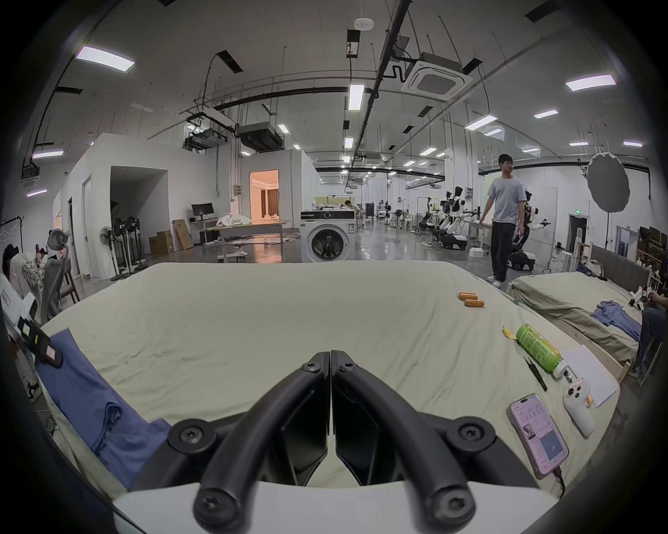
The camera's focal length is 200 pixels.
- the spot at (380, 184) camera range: 293.4 in
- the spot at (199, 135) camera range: 165.2 in
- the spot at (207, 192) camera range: 221.1 in
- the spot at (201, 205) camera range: 198.6 in
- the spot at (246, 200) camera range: 262.5 in
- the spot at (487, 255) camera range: 150.5 in
